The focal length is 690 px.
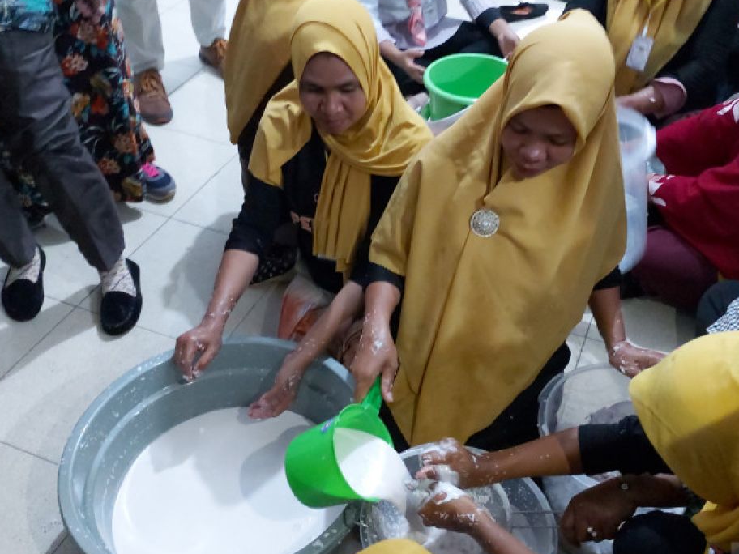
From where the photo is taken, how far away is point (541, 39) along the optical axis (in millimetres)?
1053

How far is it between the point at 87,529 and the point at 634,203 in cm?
135

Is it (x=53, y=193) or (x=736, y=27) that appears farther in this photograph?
(x=736, y=27)

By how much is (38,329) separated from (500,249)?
120 centimetres

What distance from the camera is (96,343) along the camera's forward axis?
171 cm

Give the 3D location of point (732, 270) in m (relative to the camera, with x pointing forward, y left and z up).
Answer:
(1.65, -0.88, 0.01)

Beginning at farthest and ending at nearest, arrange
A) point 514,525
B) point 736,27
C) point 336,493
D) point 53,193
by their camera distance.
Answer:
point 736,27
point 53,193
point 514,525
point 336,493

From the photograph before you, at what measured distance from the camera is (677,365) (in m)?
0.85

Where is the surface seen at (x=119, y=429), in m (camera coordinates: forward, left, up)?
(1.33, 0.47, -0.29)

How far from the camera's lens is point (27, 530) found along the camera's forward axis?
1366 mm

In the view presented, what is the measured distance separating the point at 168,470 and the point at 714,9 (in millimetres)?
1805

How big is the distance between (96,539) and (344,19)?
98 centimetres

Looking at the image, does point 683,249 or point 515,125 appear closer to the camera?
point 515,125

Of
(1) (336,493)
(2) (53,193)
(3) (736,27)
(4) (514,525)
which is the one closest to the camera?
(1) (336,493)

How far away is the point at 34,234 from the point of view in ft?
6.52

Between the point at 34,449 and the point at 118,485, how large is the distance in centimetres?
26

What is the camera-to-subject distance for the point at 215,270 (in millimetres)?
1910

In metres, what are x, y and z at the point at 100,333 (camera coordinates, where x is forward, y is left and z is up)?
(1.74, 0.67, -0.14)

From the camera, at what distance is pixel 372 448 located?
1.13 meters

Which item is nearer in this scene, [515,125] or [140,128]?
[515,125]

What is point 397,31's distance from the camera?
2181 mm

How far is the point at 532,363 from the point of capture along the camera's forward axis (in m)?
1.30

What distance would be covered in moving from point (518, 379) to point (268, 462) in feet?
1.74
